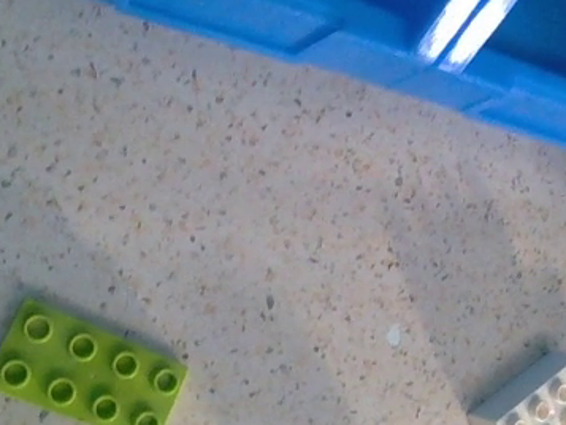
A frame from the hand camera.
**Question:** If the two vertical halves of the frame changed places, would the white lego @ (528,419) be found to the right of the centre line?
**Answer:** no

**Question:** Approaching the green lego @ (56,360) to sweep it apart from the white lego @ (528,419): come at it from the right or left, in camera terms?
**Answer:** right

